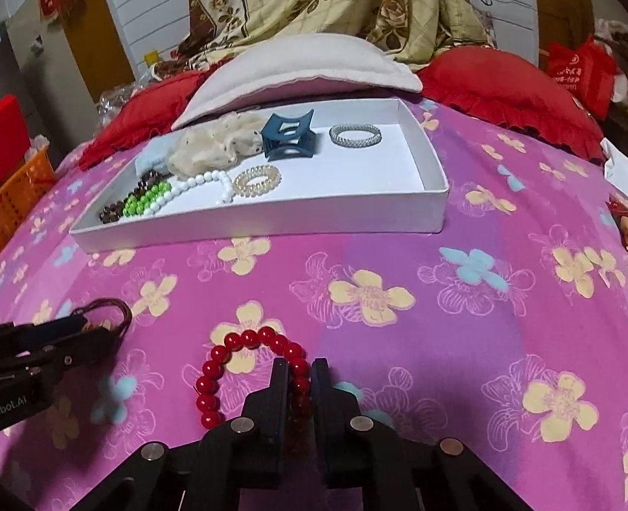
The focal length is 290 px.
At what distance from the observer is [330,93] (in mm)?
455

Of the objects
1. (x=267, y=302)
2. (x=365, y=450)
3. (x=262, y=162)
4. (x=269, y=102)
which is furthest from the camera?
(x=269, y=102)

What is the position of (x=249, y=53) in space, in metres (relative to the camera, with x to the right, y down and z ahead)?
(-0.115, -0.401, 0.458)

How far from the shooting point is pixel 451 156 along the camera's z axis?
0.253 m

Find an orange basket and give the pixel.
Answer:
(9,202)

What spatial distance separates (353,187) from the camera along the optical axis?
0.230m

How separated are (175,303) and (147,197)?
167 millimetres

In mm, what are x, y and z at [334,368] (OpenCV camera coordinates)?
(10, 52, 127)

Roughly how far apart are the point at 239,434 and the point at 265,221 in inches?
5.65

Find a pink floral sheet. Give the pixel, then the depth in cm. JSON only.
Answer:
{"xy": [456, 289], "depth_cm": 14.8}

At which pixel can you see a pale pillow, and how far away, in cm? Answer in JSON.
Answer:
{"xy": [300, 70], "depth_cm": 39.6}

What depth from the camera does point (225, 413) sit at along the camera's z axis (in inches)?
4.57

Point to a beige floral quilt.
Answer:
(319, 3)

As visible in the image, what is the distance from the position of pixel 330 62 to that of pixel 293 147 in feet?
0.781

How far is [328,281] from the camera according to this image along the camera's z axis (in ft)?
0.542

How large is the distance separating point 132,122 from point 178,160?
0.378 metres

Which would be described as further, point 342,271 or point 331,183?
point 331,183

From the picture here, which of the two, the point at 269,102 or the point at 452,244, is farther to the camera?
the point at 269,102

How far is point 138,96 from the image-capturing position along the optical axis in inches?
20.44

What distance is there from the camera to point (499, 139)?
284 millimetres

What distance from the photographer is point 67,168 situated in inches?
21.76
